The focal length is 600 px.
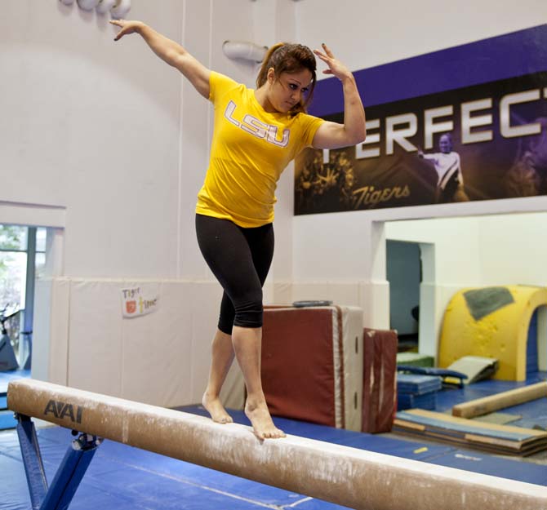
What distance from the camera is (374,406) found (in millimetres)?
5750

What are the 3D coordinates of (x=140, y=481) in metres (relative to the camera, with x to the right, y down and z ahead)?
(-0.86, 1.47, 3.87)

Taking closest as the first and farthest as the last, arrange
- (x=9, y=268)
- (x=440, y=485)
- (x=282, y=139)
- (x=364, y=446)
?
1. (x=440, y=485)
2. (x=282, y=139)
3. (x=364, y=446)
4. (x=9, y=268)

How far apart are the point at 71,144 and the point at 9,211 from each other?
893 millimetres

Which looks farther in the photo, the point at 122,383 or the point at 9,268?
the point at 9,268

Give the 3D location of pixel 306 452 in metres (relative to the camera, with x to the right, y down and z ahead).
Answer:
(0.10, 0.62, 1.88)

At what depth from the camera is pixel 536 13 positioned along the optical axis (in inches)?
214

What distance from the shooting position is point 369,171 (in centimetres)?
657

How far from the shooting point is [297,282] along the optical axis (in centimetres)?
721

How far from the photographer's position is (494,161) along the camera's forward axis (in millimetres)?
5641

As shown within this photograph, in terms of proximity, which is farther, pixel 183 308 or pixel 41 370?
pixel 183 308

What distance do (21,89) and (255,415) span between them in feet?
14.2

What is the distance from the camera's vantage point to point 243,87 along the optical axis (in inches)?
90.5

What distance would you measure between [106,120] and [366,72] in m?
2.86

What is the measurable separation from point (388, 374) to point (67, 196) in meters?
3.52

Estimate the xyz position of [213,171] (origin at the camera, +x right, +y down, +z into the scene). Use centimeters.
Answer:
(-23, -31, 224)

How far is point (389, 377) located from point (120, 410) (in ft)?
12.8

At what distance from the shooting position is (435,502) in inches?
62.0

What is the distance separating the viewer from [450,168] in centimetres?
593

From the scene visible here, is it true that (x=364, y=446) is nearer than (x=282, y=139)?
No

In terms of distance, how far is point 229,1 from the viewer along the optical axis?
7.04m

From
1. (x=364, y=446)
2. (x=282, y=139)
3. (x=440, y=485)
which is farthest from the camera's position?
(x=364, y=446)

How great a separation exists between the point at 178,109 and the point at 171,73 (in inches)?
15.3
